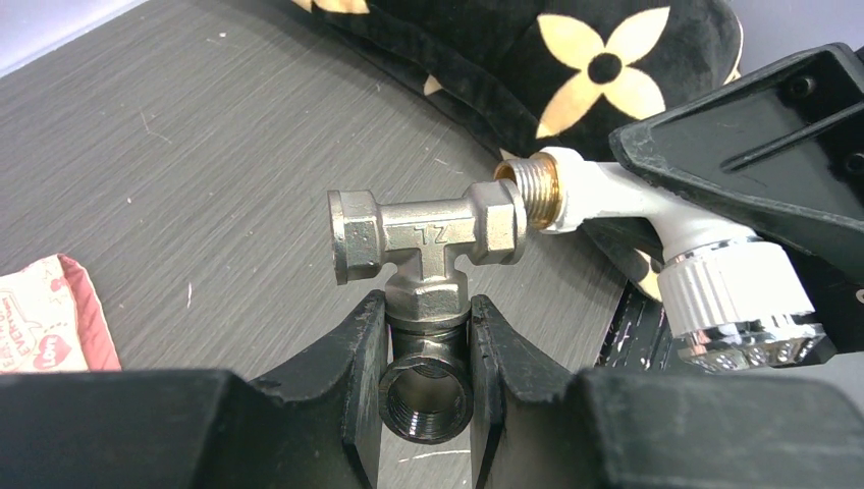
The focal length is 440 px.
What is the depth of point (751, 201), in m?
0.13
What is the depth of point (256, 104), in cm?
52.4
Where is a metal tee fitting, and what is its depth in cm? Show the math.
Location: (415, 234)
Endpoints: (427, 202), (441, 441)
Size in the image = √((441 - 427)² + (441 - 202)²) = 239 px
Real size ≈ 6.9 cm
Depth = focal length · real size / size in the image = 440 · 6.9 / 239 = 12.7 cm
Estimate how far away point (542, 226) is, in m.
0.14
